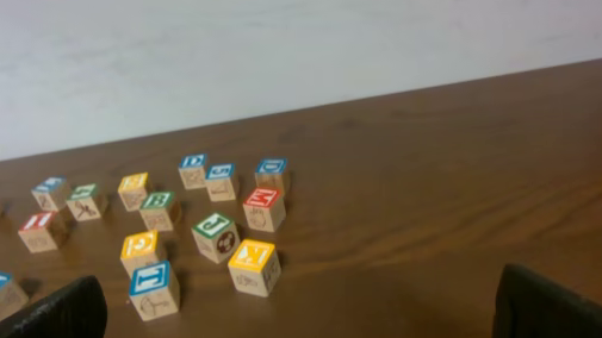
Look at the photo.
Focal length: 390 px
I'm about to grab the wooden cube seen at (254, 262). How wide is it?
A. 0.8 cm
B. 2.4 cm
C. 1.3 cm
D. 4.3 cm
=> D
The wooden cube seen at (254, 262) to the yellow-faced cube seen at (135, 187), how far?
A. 6.8 cm
B. 20.1 cm
C. 11.7 cm
=> B
Say which is nearer to the lens: the yellow-faced cube seen at (135, 187) or the wooden cube seen at (254, 262).
A. the wooden cube
B. the yellow-faced cube
=> A
